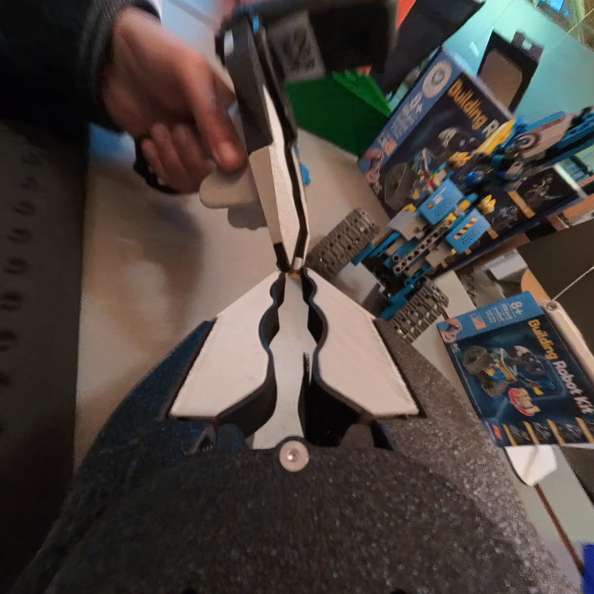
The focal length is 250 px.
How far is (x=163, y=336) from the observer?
18.2 centimetres

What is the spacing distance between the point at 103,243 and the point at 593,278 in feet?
1.791

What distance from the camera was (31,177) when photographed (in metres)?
0.164

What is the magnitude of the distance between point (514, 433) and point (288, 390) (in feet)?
1.077

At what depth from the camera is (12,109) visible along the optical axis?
177 millimetres

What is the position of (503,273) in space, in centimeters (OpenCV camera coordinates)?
(257.3, -29.1, 310.5)

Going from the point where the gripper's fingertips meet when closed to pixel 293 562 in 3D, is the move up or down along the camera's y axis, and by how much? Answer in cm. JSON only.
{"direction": "down", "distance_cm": 5.6}

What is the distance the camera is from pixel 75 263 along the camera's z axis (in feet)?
0.531

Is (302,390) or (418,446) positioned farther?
(302,390)

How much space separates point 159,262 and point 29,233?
74 millimetres

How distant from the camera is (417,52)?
0.951 m

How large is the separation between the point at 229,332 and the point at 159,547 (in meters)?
0.056

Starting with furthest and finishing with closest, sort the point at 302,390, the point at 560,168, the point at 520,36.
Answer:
the point at 520,36 > the point at 560,168 > the point at 302,390

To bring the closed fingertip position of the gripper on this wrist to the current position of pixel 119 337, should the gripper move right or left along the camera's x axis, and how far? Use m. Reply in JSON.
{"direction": "left", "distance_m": 0.117}

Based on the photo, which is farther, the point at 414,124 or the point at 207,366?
the point at 414,124

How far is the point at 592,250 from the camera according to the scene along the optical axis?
332mm

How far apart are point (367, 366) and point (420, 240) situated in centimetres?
23.0

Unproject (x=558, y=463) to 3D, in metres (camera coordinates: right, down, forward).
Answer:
(0.450, 0.287, 0.428)

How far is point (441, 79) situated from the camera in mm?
416

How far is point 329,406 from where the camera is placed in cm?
7.0

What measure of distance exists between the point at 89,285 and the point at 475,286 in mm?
3029

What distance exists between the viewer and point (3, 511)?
3.94 inches

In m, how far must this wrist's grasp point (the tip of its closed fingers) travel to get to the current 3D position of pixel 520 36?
2.167

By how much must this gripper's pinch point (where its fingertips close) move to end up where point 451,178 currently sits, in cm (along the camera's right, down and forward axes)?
(17.0, -11.4, 12.1)

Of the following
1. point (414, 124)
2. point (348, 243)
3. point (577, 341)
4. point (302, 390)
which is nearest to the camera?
point (302, 390)

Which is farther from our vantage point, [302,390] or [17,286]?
[302,390]

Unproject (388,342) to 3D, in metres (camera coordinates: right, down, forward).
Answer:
(0.031, 0.015, 0.084)
